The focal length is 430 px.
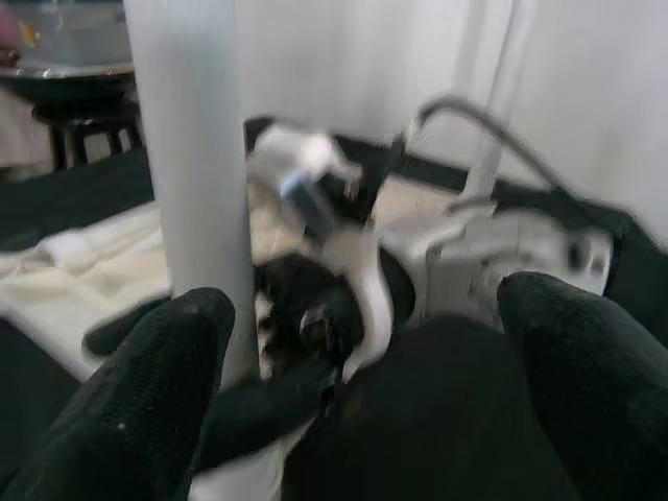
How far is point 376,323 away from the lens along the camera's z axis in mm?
185

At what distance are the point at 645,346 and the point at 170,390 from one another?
75mm

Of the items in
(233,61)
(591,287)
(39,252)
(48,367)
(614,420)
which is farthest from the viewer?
(39,252)

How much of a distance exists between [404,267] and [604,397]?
0.155 metres

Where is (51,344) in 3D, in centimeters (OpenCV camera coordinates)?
(-22.6, 7.3, 33.5)

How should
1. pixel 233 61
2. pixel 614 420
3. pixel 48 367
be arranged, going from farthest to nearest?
pixel 48 367, pixel 233 61, pixel 614 420

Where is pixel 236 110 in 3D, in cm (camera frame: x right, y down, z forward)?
(-3.9, -5.5, 16.3)

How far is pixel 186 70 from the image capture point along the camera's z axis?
0.140 m

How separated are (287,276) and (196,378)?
0.120 m

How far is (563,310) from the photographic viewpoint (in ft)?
0.255

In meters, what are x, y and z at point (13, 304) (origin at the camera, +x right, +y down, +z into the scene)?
(-0.276, 0.043, 0.359)

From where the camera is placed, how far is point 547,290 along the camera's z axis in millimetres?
85

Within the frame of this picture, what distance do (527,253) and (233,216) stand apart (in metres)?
0.148

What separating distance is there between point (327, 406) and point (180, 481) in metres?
0.119

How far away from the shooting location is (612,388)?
0.212 feet

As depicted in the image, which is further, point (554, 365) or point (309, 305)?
point (309, 305)

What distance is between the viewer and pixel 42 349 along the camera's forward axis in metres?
0.339

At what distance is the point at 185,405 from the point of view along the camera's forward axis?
72mm

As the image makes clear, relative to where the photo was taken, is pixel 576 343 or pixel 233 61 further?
pixel 233 61

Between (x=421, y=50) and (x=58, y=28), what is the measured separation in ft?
2.520

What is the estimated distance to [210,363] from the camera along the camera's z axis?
83 millimetres

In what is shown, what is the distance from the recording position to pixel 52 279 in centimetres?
37.4
